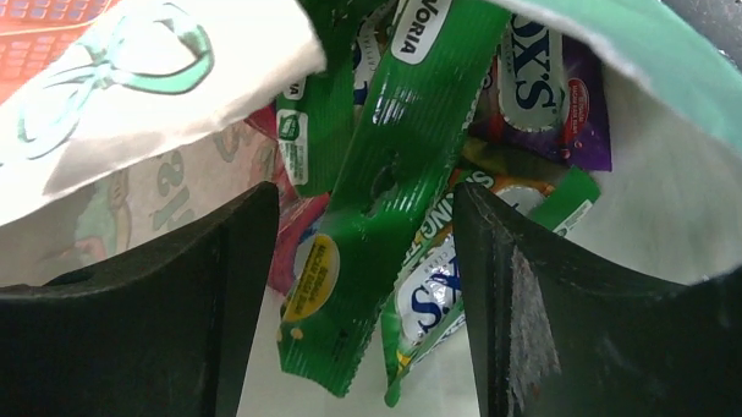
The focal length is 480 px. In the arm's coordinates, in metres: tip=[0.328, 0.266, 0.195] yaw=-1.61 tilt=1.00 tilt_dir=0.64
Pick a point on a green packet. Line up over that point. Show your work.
Green packet: pixel (408, 136)
Where the gripper would land: (365, 192)
Offset right in the image ~ 0.014 m
Offset up in the image ~ 0.019 m
Image right, in the arm's axes = (cos(yaw), sin(yaw)) = (cos(-1.61), sin(-1.61)) = (-0.039, -0.999)
Image up, in the arm's axes = (-sin(yaw), cos(yaw)) = (0.999, -0.039)
Move = offset right * image right + offset up * image up = 0.014 * (-0.039, -0.999) + 0.019 * (0.999, -0.039) = (0.018, -0.015) m
Target = tip + move = (0.328, 0.266) + (0.018, -0.015) = (0.346, 0.251) m
Distance to move = sqrt(0.018**2 + (-0.015)**2) = 0.023 m
Lined up already (within 0.02 m)? 0.023 >= 0.02, so no
